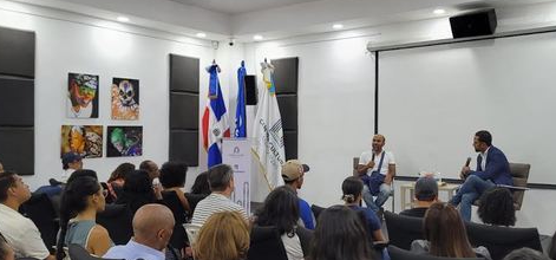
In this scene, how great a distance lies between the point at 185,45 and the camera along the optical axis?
9398 mm

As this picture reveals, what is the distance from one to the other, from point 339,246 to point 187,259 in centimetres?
268

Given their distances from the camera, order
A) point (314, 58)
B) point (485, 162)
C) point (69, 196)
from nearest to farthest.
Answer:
point (69, 196) < point (485, 162) < point (314, 58)

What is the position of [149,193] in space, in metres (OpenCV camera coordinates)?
(-1.10, 0.54, 4.66)

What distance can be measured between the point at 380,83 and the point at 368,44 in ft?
2.12

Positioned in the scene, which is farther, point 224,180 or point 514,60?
point 514,60

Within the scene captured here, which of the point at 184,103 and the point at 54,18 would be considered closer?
the point at 54,18

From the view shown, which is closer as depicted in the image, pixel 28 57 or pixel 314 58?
pixel 28 57

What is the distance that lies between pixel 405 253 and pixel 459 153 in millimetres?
5262

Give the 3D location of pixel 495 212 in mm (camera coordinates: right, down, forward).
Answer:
(1440, 544, 3462)

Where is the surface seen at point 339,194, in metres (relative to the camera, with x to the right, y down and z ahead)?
(1.02, 1.07, 8.82)

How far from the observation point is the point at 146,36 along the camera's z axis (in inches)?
345

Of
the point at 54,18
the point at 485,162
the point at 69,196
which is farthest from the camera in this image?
the point at 54,18

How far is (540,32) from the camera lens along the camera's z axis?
260 inches

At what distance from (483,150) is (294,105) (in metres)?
3.71

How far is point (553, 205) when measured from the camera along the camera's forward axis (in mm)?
6528

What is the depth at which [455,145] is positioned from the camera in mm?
7394

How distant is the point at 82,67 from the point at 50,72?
46cm

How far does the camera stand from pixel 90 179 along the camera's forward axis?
3.35m

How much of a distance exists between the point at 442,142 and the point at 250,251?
5.06 meters

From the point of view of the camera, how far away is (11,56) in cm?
714

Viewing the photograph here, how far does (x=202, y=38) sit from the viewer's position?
9.59m

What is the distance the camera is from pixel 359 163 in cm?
773
